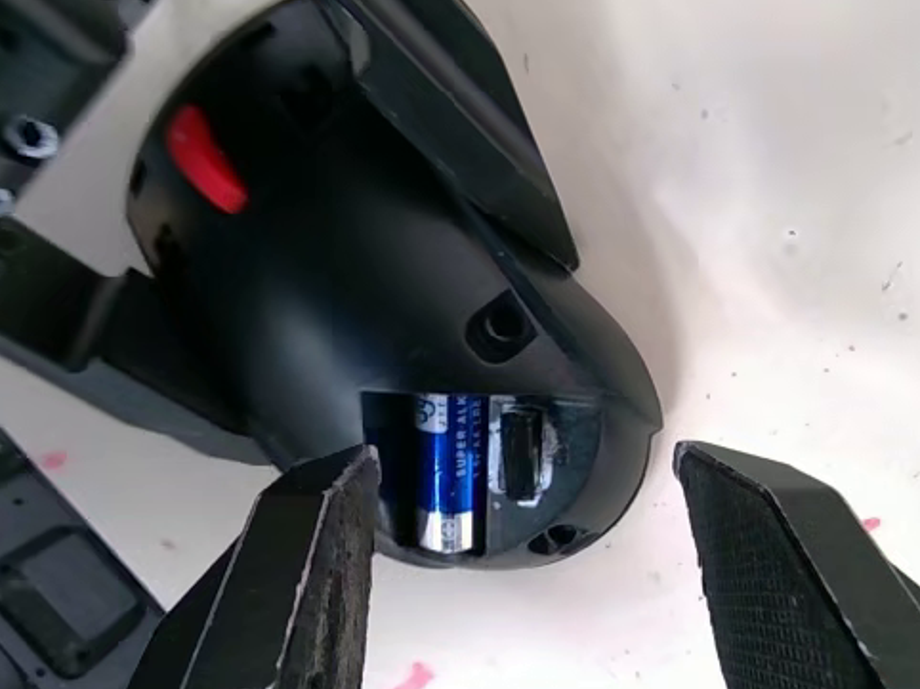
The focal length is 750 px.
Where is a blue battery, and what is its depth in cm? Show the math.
Location: (451, 422)
Edges: (418, 474), (481, 474)
Apparent size = 481 - 418 = 63 px
Actual size ≈ 1.1 cm
Distance from the camera = focal length × actual size / apparent size = 750 × 1.1 / 63 = 13.1 cm
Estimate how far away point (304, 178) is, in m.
0.12
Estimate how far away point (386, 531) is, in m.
0.14
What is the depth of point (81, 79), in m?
0.08
